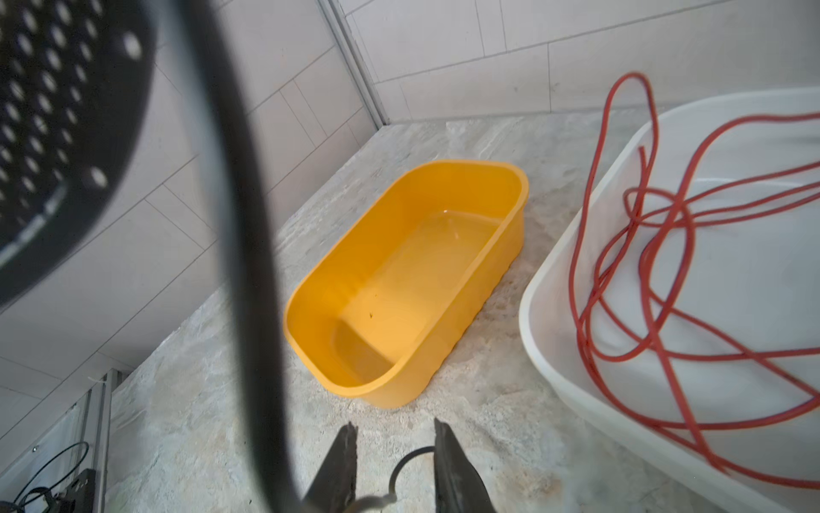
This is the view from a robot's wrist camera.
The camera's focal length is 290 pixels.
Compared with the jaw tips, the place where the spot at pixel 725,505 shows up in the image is lower.
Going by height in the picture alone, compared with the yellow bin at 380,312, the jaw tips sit lower.
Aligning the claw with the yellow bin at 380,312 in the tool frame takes 1.3 cm left and 8.8 cm down.
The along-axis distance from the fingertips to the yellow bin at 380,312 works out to 20.2 cm.
